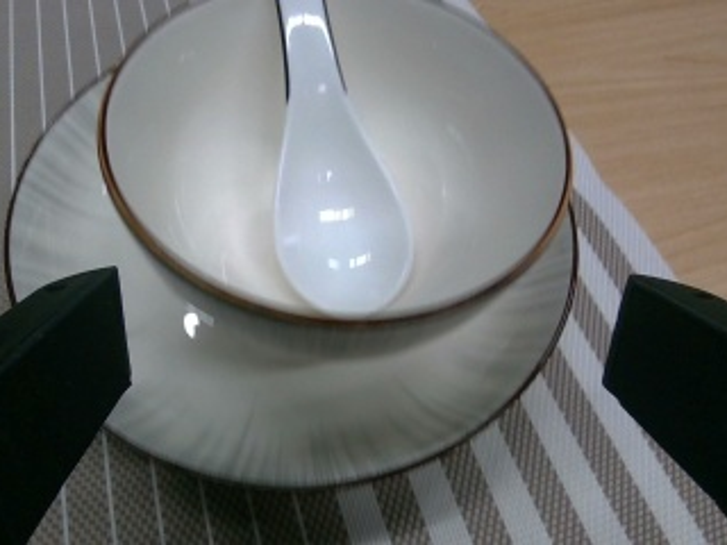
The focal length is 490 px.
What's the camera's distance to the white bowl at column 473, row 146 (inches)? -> 6.3 in
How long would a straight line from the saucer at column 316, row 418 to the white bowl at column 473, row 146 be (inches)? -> 3.8 in
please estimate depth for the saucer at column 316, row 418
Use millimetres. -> 147 mm
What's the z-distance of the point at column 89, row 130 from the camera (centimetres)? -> 17.1 cm
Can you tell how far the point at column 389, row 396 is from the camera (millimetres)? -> 154 mm
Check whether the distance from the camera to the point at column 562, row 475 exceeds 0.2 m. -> no
